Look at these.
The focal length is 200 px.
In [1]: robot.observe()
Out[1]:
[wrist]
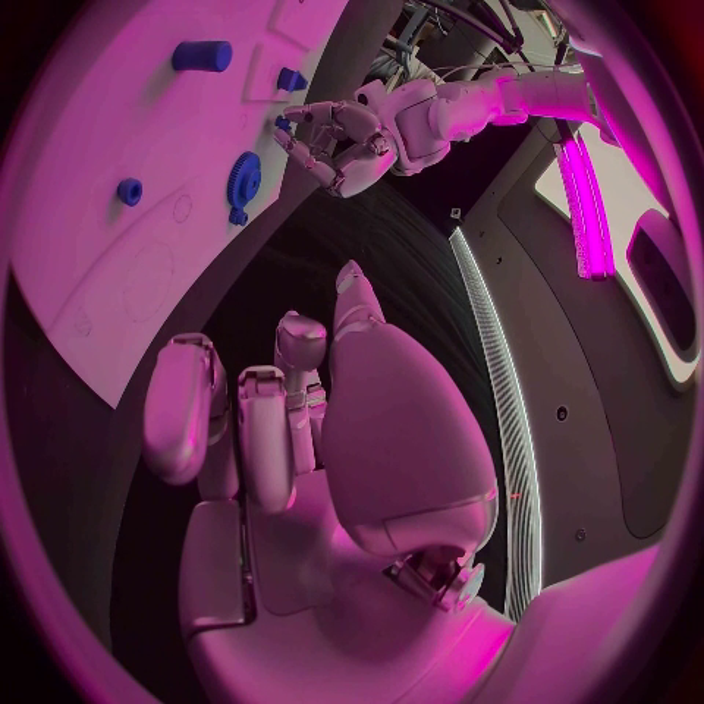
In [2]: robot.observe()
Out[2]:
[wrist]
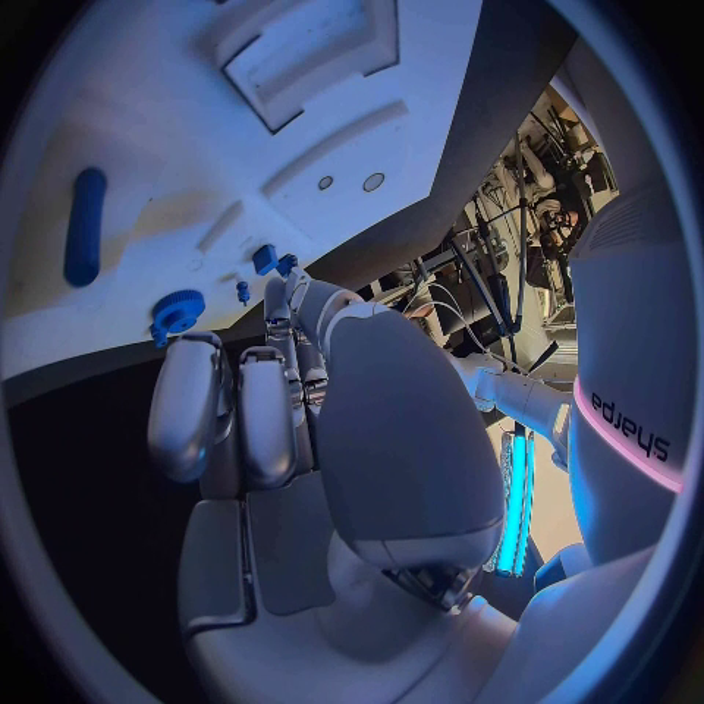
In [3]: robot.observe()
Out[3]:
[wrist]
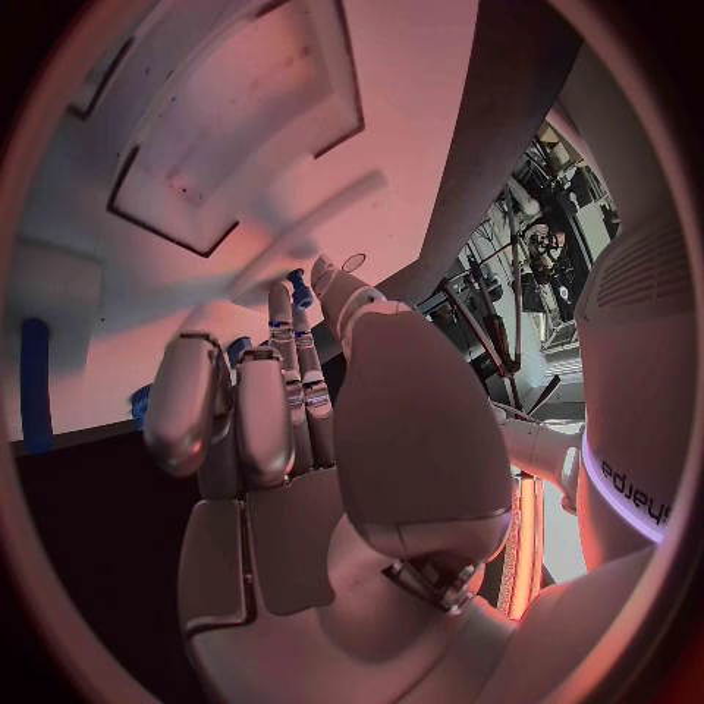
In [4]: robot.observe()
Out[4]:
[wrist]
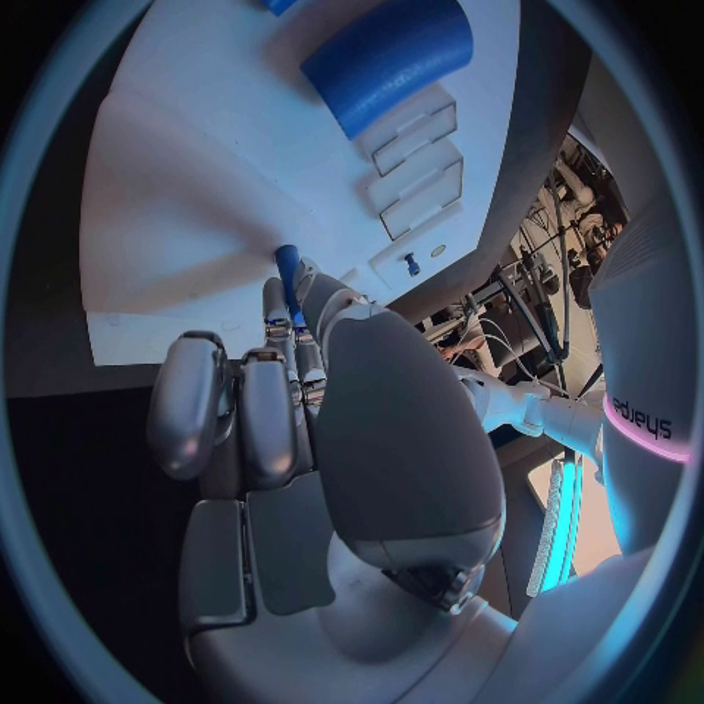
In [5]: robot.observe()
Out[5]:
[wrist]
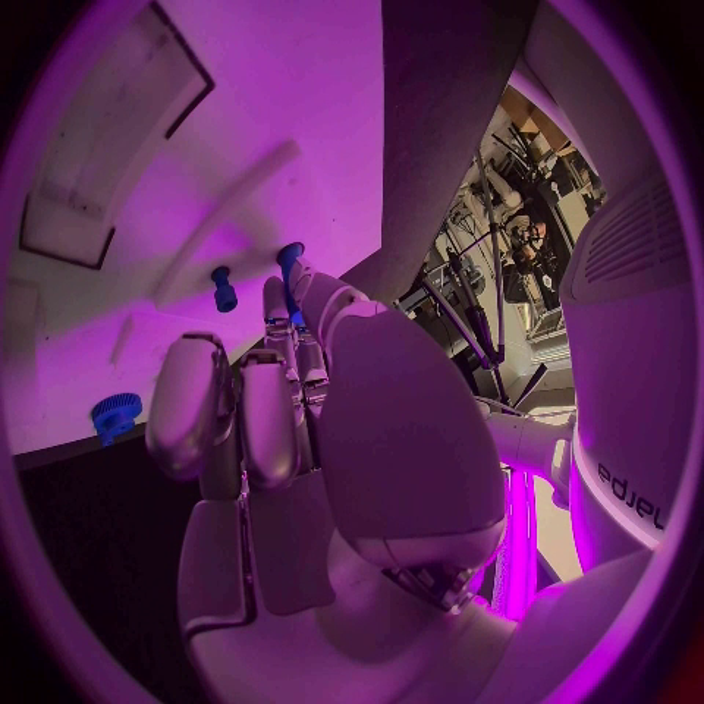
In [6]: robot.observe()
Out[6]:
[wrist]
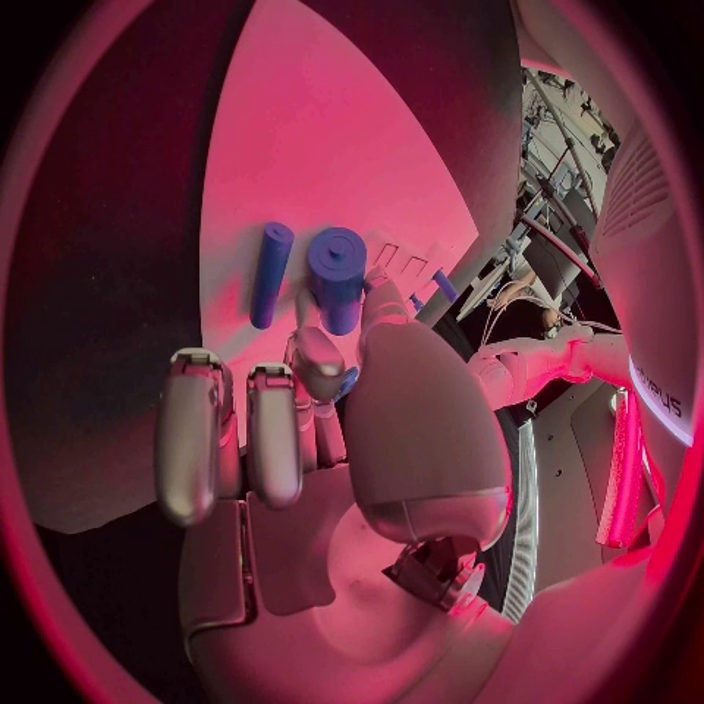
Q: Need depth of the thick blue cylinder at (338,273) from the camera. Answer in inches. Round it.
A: 4 inches
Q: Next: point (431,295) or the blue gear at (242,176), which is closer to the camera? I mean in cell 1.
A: the blue gear at (242,176)
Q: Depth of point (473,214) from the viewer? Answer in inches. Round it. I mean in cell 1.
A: 95 inches
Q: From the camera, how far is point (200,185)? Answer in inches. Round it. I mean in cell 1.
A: 5 inches
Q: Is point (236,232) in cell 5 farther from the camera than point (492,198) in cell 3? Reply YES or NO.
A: NO
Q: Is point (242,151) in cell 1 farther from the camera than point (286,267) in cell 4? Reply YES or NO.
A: YES
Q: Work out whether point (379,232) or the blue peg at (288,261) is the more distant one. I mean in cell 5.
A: point (379,232)
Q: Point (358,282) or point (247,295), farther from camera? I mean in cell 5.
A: point (358,282)
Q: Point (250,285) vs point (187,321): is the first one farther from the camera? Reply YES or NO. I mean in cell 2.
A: YES
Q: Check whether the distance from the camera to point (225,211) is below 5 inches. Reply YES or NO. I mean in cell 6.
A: YES
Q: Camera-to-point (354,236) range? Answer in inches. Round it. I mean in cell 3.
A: 5 inches
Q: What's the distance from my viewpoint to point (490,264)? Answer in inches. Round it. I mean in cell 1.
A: 78 inches
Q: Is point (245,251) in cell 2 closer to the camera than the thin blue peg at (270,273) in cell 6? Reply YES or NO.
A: NO
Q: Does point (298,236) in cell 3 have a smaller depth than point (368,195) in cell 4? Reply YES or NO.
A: YES
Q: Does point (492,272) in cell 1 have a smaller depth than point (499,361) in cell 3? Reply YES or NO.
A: NO
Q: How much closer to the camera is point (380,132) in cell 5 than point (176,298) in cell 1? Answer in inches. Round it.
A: 3 inches
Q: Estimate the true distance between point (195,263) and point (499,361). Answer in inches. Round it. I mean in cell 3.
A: 32 inches
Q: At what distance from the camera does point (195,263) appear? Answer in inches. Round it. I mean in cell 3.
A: 3 inches
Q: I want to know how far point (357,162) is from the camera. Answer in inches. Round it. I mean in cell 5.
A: 4 inches
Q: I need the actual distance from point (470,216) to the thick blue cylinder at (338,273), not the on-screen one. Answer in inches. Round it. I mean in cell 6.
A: 9 inches
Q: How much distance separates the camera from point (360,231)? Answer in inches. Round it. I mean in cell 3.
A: 5 inches
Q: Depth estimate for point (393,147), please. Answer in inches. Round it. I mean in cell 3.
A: 3 inches
